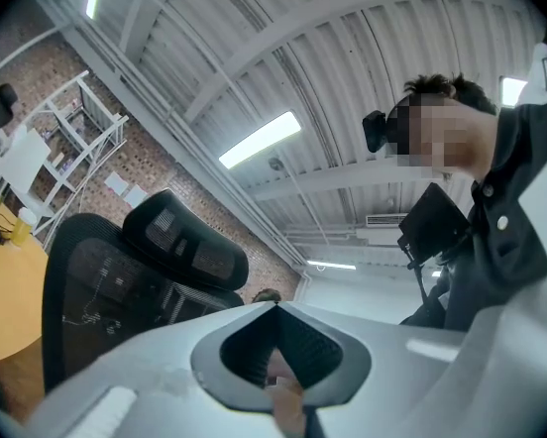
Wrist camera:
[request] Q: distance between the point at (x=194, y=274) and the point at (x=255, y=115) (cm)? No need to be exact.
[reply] 163cm
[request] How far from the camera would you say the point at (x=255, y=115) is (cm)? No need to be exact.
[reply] 140cm
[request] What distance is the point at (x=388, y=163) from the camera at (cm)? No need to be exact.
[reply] 148cm
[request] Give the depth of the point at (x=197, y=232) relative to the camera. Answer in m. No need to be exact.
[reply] 0.37m
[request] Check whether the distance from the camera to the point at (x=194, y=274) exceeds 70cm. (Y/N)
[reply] N
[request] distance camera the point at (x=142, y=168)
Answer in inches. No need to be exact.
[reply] 68in
